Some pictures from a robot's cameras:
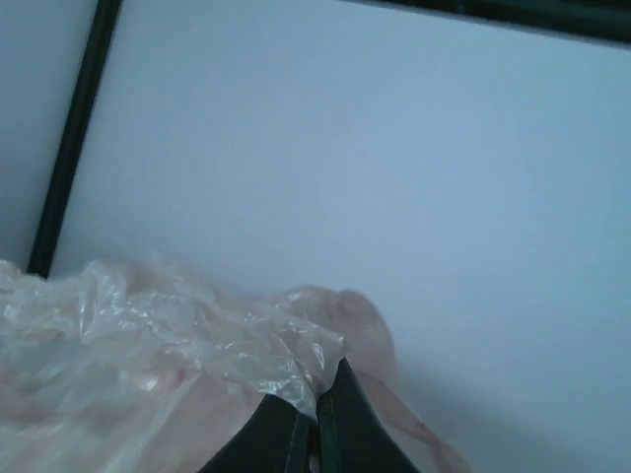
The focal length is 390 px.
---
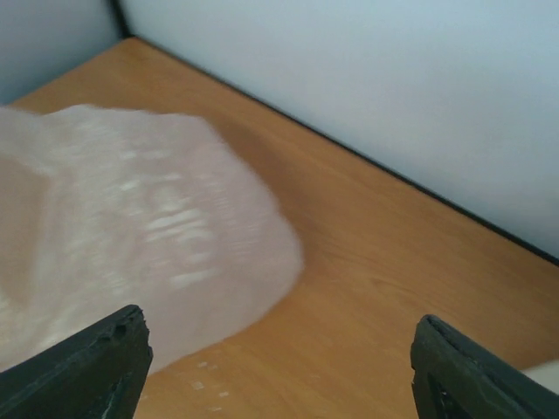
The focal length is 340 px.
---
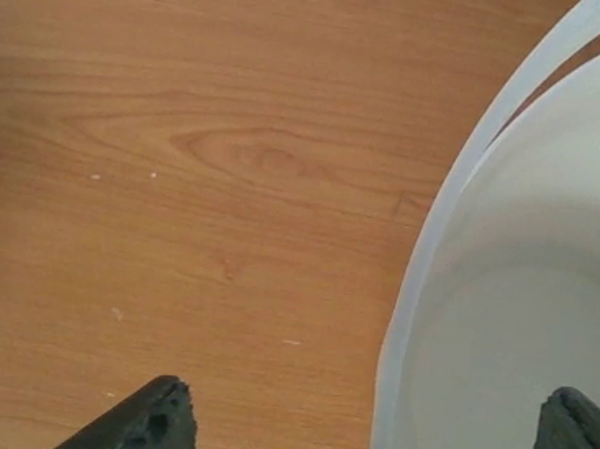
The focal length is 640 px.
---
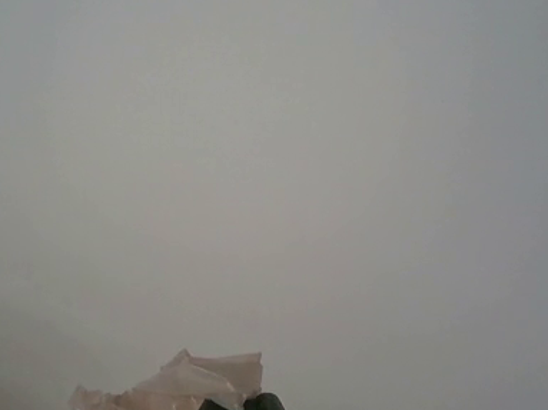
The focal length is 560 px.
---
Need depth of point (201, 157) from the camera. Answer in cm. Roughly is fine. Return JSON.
{"value_cm": 48}
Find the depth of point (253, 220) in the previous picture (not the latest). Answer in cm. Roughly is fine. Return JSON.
{"value_cm": 40}
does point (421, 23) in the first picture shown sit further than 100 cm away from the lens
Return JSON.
{"value": false}
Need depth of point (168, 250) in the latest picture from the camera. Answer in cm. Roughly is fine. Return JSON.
{"value_cm": 49}
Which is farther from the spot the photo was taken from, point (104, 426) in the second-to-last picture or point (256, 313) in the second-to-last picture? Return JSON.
{"value": "point (256, 313) in the second-to-last picture"}
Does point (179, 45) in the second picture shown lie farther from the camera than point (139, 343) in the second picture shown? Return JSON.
{"value": true}
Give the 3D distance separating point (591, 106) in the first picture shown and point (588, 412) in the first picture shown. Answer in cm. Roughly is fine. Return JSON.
{"value_cm": 32}
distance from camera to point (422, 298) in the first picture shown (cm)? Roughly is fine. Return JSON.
{"value_cm": 46}
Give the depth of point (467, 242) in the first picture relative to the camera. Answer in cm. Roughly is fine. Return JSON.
{"value_cm": 44}
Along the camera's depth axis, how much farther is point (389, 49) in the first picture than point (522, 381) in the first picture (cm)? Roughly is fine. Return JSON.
{"value_cm": 8}
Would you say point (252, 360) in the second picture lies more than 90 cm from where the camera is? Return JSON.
{"value": false}
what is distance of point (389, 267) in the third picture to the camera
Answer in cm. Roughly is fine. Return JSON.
{"value_cm": 39}
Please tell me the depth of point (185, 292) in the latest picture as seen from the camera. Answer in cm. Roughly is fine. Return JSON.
{"value_cm": 50}
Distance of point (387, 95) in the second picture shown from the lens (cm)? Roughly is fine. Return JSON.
{"value_cm": 52}
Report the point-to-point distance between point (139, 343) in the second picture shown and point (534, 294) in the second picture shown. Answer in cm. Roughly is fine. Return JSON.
{"value_cm": 58}
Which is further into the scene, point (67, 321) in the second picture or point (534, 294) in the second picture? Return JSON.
{"value": "point (534, 294) in the second picture"}
